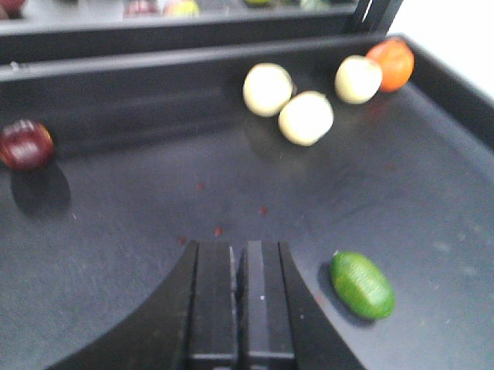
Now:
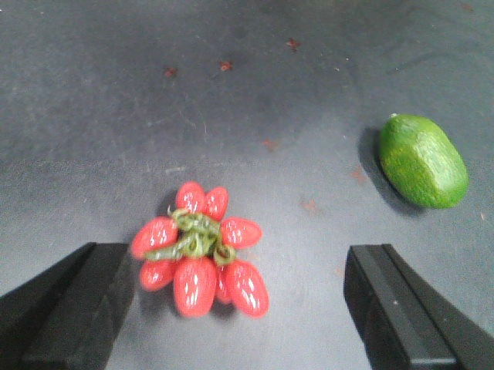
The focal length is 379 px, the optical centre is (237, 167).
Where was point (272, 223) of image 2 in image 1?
hidden
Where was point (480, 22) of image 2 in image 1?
[401, 176]
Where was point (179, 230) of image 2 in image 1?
hidden
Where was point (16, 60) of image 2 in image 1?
[85, 247]
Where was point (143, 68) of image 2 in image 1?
[163, 241]
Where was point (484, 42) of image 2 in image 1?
[406, 190]
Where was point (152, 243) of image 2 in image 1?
hidden
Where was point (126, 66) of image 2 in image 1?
[152, 241]
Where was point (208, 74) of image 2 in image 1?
[207, 239]
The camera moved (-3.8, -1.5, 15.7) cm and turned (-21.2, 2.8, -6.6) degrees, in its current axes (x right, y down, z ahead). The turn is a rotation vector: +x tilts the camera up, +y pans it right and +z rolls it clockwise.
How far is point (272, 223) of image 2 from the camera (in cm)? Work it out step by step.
Match in image 1: hidden, so can't triangulate
Estimated depth ≈ 28.9 cm
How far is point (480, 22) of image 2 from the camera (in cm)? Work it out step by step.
Match in image 1: (401, 176)
Lens distortion: small
Corrected for the turn = (401, 176) rotated by (21.2, -2.8, 6.6) degrees = (393, 51)
Disparity in x = 393 − 480 = -87 px
Pixels from centre = 393 − 237 = 156 px
Depth = (focal length × move right − pixels from centre × move ahead) ÷ disparity = (379 × (-3.8) − 156 × 15.7) ÷ (-87) = (-1440.2 − 2449.2) ÷ (-87) = -3889.4 ÷ (-87) = 44.7 cm
